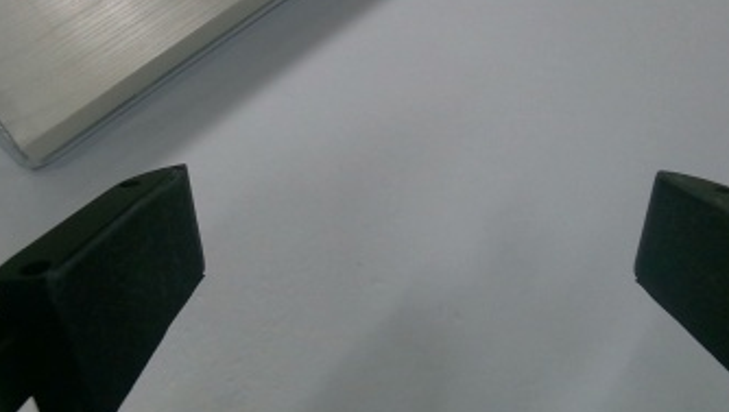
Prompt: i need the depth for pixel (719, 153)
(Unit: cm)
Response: Approx. 16.8 cm.

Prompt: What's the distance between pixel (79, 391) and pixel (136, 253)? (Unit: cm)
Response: Approx. 2.1 cm.

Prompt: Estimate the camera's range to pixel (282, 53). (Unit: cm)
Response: Approx. 22.7 cm.

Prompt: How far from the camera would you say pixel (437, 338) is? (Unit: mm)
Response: Approx. 148 mm.

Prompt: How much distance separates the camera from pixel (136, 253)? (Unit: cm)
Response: Approx. 7.7 cm.

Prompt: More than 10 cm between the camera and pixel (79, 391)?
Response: Nope.

